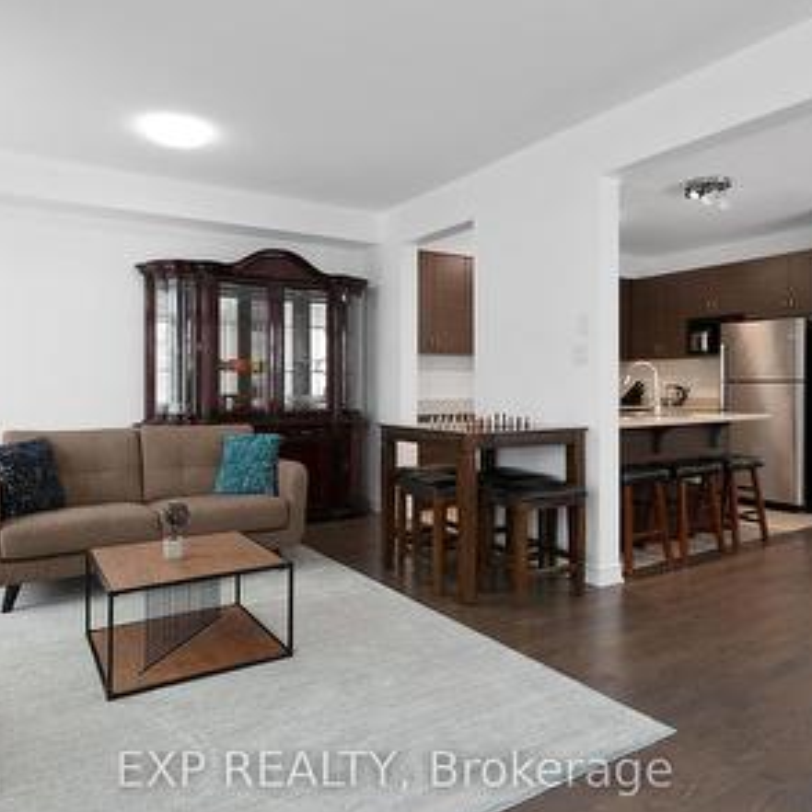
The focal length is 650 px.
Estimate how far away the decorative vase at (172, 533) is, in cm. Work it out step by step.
Edge pixels: (174, 500), (174, 559)
Physical span ≈ 25.4 cm
Span in pixels = 559 - 500 = 59 px
Distance from the camera = focal length · physical span / span in pixels = 650 · 25.4 / 59 = 279.8 cm
